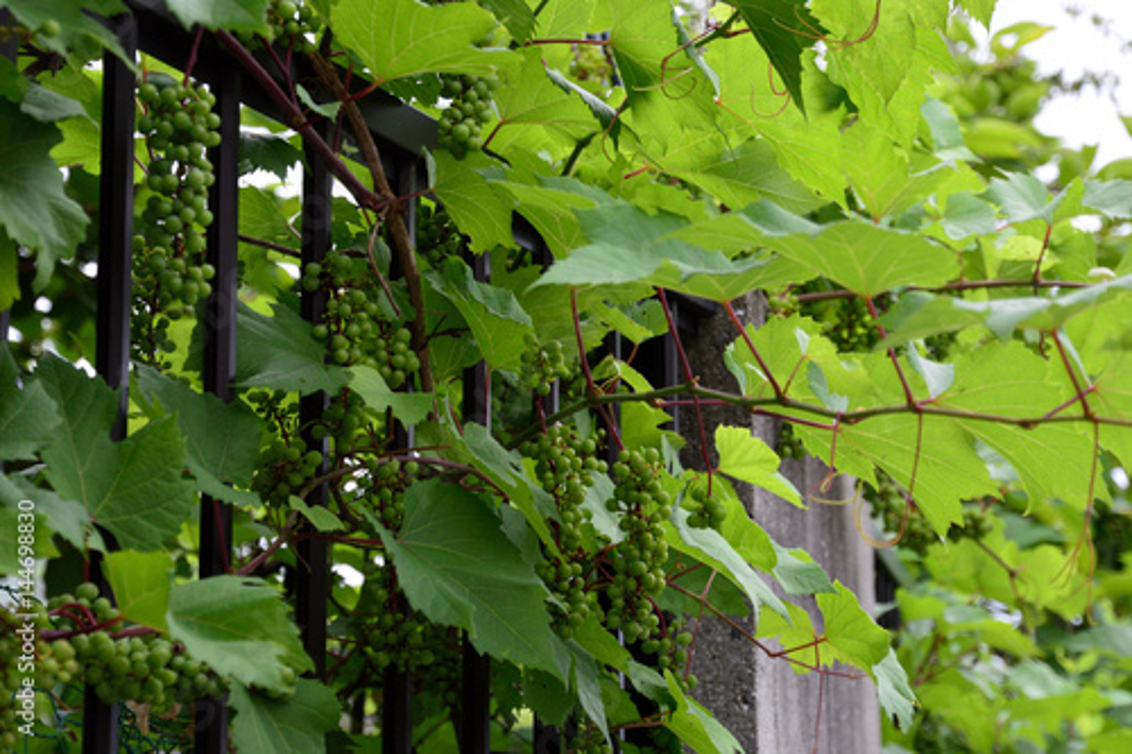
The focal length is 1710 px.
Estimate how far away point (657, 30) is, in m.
1.207
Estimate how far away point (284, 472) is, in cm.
111.6
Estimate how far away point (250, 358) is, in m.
1.088
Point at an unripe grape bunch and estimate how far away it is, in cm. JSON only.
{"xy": [173, 207], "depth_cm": 100.2}
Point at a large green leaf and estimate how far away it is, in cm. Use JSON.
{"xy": [868, 256], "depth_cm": 98.8}
